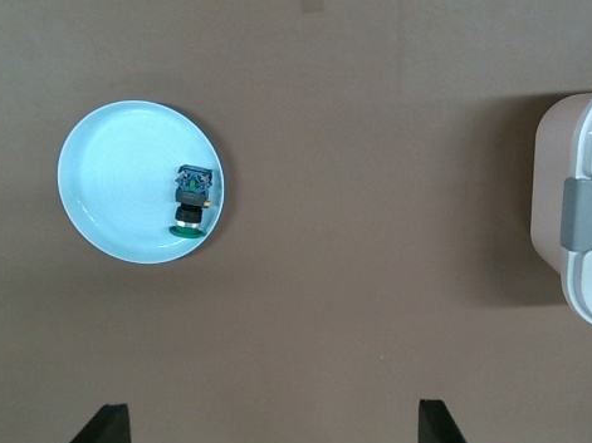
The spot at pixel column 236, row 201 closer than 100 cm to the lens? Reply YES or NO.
YES.
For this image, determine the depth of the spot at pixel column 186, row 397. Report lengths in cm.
Somewhere near 63.6 cm.
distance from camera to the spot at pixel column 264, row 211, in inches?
Maybe 22.5 in.
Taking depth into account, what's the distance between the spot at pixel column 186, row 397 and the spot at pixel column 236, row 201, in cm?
approx 27.2 cm
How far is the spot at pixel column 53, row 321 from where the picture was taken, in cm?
Roughly 61.1 cm.
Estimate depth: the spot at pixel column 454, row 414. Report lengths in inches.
Around 25.1 in.
